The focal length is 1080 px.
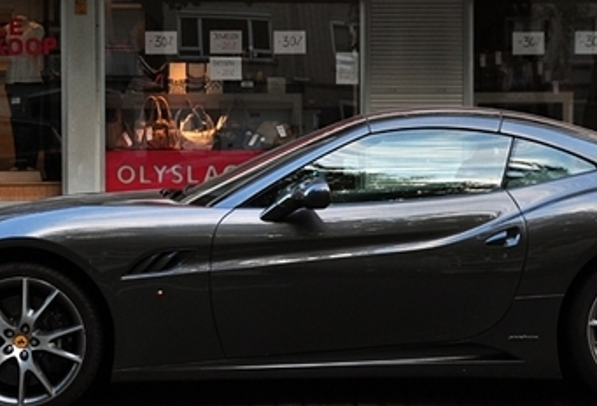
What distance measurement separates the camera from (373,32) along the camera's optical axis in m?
12.3

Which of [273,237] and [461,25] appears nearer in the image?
[273,237]

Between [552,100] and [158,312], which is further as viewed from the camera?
[552,100]

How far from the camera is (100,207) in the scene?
538 cm

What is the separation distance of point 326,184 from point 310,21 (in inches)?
298

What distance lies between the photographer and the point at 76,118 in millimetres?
12370

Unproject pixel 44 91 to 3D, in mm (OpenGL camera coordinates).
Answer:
(-2917, 1281, -12459)

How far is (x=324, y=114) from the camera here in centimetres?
1259

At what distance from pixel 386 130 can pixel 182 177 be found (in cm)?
719

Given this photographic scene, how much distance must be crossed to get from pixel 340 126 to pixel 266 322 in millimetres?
1131

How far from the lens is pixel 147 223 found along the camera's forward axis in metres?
5.23

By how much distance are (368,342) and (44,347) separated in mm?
1537

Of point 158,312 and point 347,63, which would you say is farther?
point 347,63

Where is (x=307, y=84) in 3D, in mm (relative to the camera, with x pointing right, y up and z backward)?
(102, 1381, -12546)

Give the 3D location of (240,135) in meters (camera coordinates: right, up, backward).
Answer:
(-0.67, 0.79, -12.61)

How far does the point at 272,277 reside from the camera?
16.9 ft

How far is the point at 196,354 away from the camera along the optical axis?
5.20 metres

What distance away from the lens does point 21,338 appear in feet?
17.1

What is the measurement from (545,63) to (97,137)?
5.29 m

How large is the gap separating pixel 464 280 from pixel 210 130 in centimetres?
775

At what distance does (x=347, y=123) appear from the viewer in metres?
5.66
